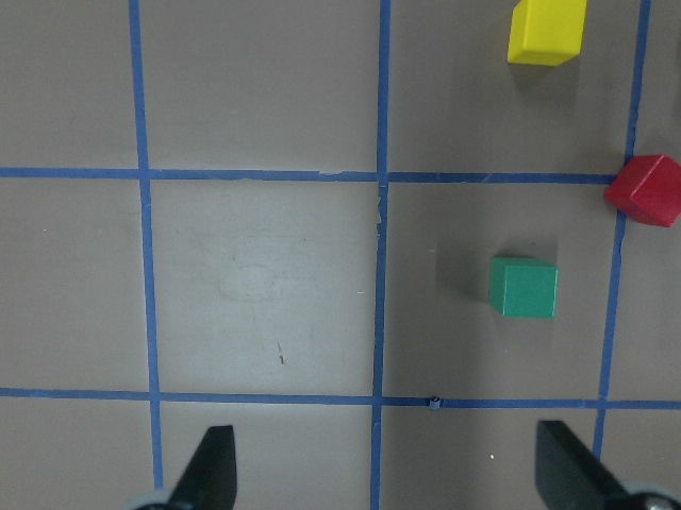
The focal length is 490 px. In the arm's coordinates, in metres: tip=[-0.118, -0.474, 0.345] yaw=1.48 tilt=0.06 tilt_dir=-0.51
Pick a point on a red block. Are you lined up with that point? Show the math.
Red block: at (644, 191)
Spot straight below the gripper: (363, 258)
Gap right in the image ≈ 0.252 m
Gap up in the image ≈ 0.068 m
Image right, in the arm's axes = (cos(yaw), sin(yaw)) = (cos(1.48), sin(1.48)) = (0.091, 0.996)
Image up, in the arm's axes = (-sin(yaw), cos(yaw)) = (-0.996, 0.091)
Move = gap right × image right + gap up × image up = 0.252 × (0.091, 0.996) + 0.068 × (-0.996, 0.091) = (-0.045, 0.257) m
Target = tip + move = (-0.118, -0.474) + (-0.045, 0.257) = (-0.163, -0.217) m
Length of the move = √((-0.045)² + 0.257²) = 0.261 m
Lined up (within 0.02 m)? 0.261 ≥ 0.02, so no
